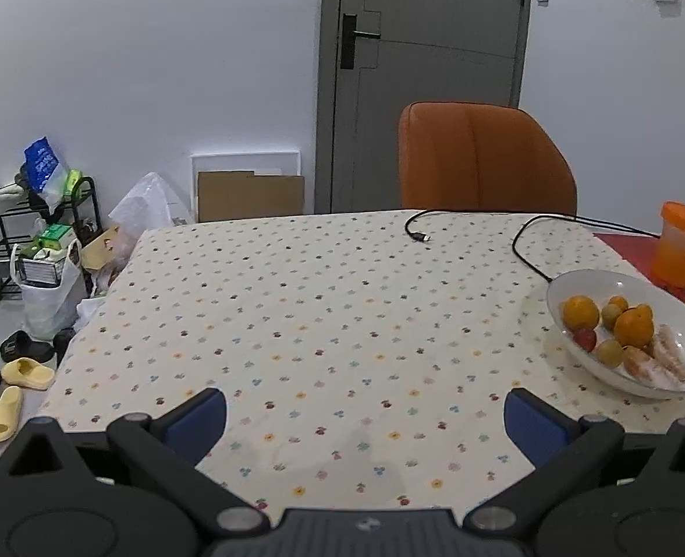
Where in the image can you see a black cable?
(515, 248)

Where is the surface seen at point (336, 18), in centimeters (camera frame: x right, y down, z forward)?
(-3.9, -102.7, 150.0)

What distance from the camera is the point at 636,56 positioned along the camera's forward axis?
3.183 feet

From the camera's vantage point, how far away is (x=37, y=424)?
7.8 centimetres

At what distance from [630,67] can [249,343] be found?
1366 mm

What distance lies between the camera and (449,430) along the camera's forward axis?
0.301 metres

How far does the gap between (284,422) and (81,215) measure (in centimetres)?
180.3

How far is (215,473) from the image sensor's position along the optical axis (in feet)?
0.857

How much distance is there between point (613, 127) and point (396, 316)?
4.030 feet

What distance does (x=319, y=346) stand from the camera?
38.5cm

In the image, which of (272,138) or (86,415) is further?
(272,138)

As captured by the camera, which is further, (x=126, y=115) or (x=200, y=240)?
(x=126, y=115)

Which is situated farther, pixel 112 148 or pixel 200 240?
pixel 112 148

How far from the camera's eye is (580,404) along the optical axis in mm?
316

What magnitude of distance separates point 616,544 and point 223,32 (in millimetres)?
1830

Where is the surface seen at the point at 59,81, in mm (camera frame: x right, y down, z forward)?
(-1234, -851, 1433)

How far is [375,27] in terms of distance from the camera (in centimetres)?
153.5

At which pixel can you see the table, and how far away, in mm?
(314, 309), 434 mm

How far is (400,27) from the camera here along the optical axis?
5.058ft
